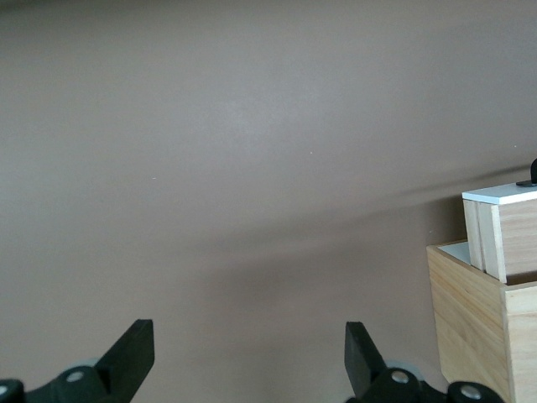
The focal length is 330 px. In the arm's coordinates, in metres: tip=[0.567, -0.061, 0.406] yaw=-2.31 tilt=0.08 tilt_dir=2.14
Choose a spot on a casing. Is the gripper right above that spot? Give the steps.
Casing: at (478, 311)
Spot straight below the gripper: (270, 202)
Error right in the image ~ 0.289 m
Error up in the image ~ -0.137 m
Image right, in the arm's axes = (cos(yaw), sin(yaw)) = (cos(-2.31), sin(-2.31)) = (-0.674, -0.739)
Image up, in the arm's axes = (-sin(yaw), cos(yaw)) = (0.739, -0.674)
Move = error right * image right + error up * image up = 0.289 * (-0.674, -0.739) + (-0.137) * (0.739, -0.674) = (-0.296, -0.121) m
Goal = tip + move = (0.567, -0.061) + (-0.296, -0.121) = (0.271, -0.182) m
Distance to move = sqrt((-0.296)**2 + (-0.121)**2) = 0.320 m
Lined up (within 0.02 m)? 0.320 >= 0.02, so no
